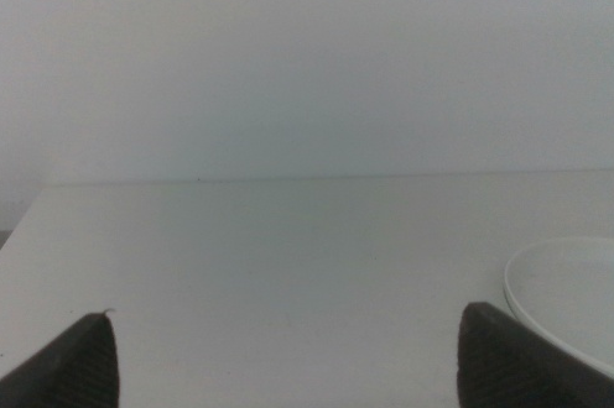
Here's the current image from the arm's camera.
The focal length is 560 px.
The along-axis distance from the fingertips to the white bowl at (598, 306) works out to 10.1 in.
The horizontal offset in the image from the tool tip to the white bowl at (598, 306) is 9.4 in to the right.
